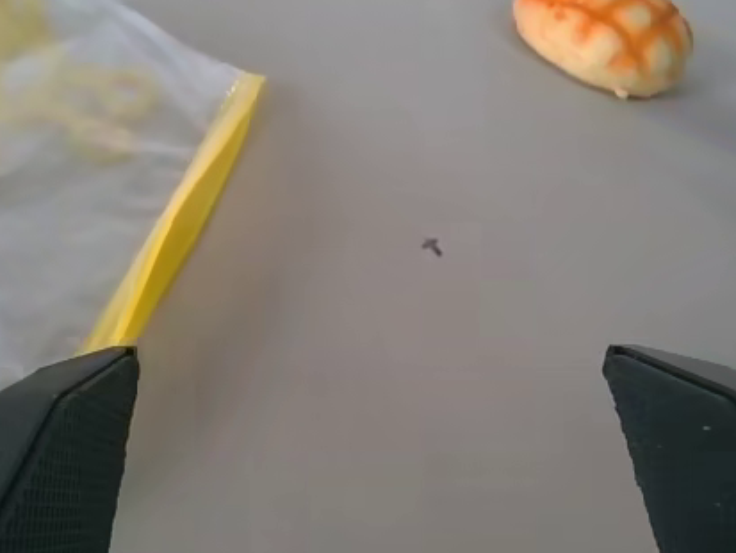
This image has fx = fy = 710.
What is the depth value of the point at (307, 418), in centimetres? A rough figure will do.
17 centimetres

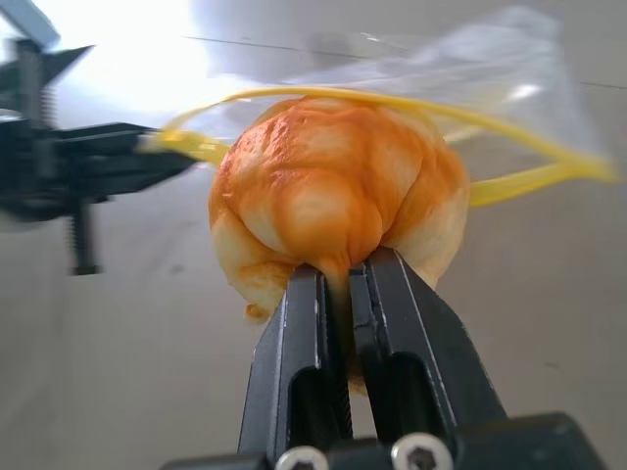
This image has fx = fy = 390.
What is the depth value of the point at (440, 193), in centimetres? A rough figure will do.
10 centimetres

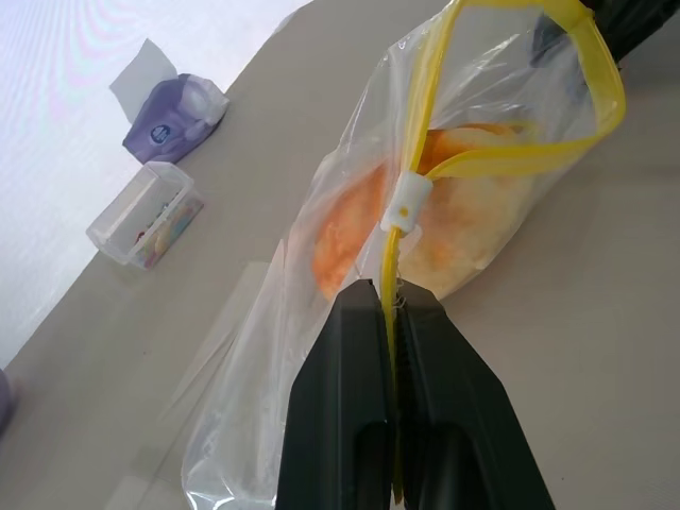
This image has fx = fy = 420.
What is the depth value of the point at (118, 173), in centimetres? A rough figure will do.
77 centimetres

